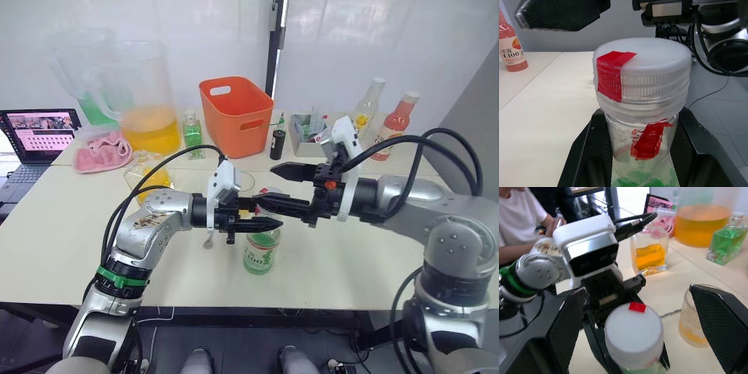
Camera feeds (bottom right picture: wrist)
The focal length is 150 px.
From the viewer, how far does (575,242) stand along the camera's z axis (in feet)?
0.367

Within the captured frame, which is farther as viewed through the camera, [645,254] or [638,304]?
[645,254]

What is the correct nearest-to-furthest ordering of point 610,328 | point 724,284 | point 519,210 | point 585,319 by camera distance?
point 610,328 → point 585,319 → point 724,284 → point 519,210

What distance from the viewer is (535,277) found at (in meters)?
0.215

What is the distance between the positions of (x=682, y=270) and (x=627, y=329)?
0.372 m

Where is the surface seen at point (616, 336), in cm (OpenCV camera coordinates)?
(-0.4, 3.9, 10.2)

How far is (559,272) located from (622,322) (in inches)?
5.97

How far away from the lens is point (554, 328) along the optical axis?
60 mm

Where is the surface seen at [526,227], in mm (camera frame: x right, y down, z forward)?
(-597, -323, 953)

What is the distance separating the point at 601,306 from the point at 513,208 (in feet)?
3.361

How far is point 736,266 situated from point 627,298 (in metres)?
0.411

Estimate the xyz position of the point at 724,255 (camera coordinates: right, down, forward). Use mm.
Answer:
(281, -65, 416)

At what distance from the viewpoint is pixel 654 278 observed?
1.373 feet

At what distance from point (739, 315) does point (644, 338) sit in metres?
0.055

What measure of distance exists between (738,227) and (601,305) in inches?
17.62

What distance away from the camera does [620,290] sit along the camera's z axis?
0.148 m

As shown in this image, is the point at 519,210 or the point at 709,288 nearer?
the point at 709,288

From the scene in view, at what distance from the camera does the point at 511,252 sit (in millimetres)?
835

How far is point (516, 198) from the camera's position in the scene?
0.870 metres

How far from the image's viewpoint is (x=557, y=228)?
0.381 feet

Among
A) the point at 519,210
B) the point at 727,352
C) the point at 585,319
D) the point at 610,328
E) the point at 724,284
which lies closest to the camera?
the point at 727,352

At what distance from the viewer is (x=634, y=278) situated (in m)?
0.164

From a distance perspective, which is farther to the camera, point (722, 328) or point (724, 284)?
point (724, 284)
